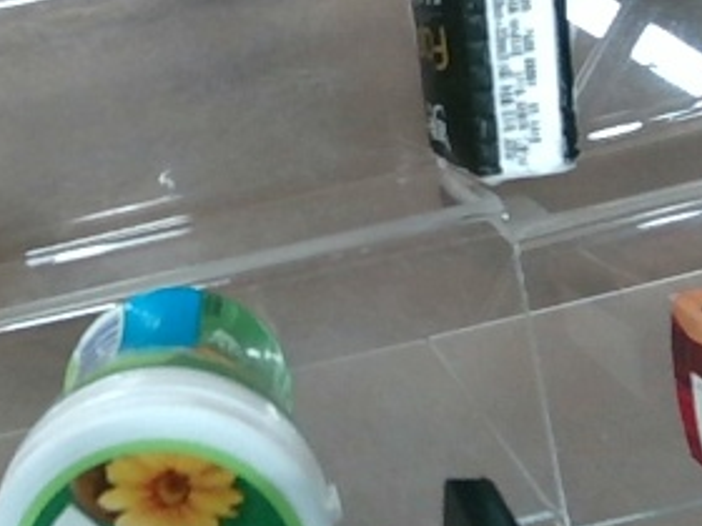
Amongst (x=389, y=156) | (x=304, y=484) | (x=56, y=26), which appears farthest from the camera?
(x=389, y=156)

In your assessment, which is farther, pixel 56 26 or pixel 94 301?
pixel 56 26

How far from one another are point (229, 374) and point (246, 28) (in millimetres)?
219

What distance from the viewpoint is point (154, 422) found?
0.14m

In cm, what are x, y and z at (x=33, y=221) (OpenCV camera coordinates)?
(-12.1, -1.5, 35.9)

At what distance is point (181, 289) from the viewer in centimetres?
21.8

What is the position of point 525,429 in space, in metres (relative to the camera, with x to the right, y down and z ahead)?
(0.042, 0.040, 0.249)

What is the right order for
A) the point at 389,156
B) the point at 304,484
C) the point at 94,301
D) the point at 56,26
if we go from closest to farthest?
the point at 304,484 < the point at 94,301 < the point at 56,26 < the point at 389,156

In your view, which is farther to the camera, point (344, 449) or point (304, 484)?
point (344, 449)

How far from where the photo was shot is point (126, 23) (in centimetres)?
34.9

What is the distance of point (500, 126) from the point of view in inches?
9.23

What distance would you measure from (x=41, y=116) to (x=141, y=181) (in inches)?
1.79

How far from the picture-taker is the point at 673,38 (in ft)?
1.19

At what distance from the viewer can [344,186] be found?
1.224 ft

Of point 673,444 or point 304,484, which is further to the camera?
point 673,444

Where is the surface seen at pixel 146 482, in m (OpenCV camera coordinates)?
(-0.030, 0.032, 0.143)

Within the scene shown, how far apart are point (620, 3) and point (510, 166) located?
0.15 m

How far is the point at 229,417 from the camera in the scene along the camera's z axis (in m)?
0.15

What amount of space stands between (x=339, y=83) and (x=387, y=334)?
152mm

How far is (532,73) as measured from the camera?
23.0cm

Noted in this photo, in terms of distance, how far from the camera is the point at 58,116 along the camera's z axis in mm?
353

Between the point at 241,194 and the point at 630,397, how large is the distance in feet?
0.57
